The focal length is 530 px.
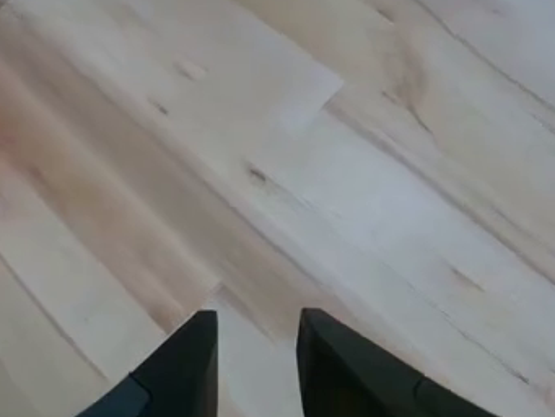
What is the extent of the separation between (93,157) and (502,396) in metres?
0.261

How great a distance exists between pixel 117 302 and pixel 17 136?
138 mm

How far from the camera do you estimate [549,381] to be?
10.18 inches

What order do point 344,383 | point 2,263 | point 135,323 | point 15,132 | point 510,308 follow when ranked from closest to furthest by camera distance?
1. point 344,383
2. point 510,308
3. point 135,323
4. point 2,263
5. point 15,132

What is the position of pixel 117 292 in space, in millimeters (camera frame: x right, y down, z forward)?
(-93, 49, 299)

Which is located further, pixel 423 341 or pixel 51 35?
pixel 51 35

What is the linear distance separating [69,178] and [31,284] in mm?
70

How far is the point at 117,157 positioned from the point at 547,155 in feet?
0.778

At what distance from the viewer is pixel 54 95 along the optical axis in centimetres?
34.3

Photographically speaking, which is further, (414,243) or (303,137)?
(303,137)

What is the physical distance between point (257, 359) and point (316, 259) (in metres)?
0.061

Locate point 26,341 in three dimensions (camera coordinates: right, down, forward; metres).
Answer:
(-0.151, 0.080, 0.298)

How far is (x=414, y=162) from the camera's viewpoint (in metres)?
0.296

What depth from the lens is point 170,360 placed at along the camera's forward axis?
77mm

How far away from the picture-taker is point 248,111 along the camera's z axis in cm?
31.9

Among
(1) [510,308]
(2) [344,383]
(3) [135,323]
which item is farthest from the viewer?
(3) [135,323]

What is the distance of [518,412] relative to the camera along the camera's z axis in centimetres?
25.6

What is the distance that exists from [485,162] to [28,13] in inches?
12.36

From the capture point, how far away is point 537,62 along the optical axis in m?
0.302

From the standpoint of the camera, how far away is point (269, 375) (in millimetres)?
275

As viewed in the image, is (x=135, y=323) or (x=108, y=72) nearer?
(x=135, y=323)

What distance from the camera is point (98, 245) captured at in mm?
309

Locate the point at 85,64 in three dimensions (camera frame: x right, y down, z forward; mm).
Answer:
(-128, -96, 345)
